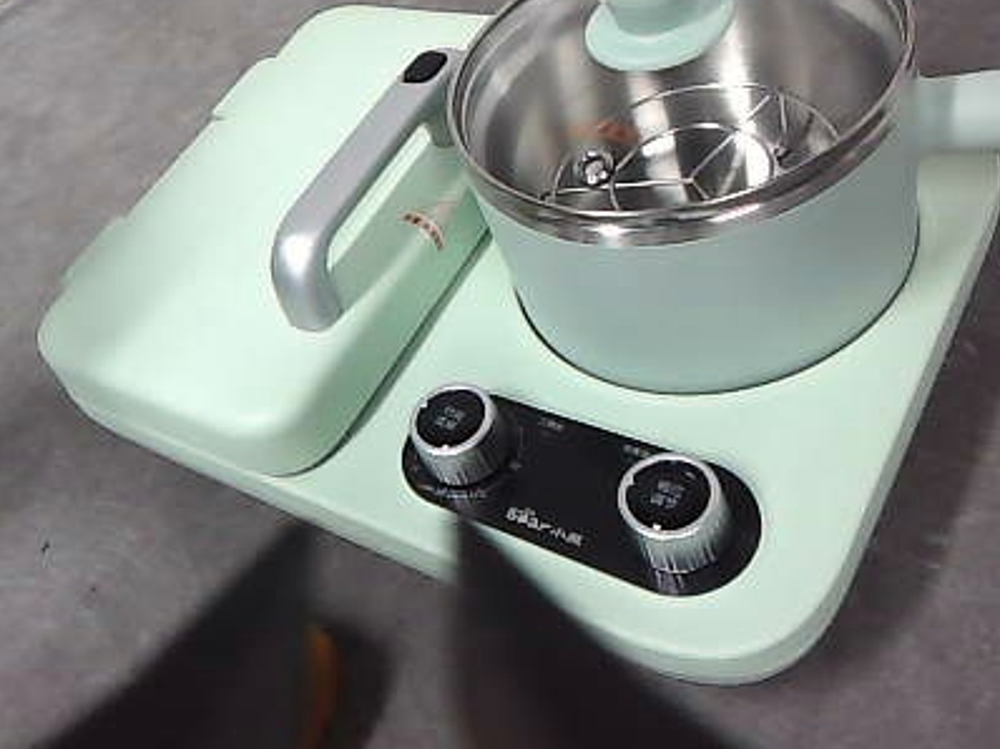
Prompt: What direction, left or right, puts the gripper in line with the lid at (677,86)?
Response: From the hand's current position, the lid at (677,86) is to the right.

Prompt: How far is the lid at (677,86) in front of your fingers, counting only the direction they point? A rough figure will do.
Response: The along-axis distance from the fingertips to the lid at (677,86) works out to 28 centimeters.

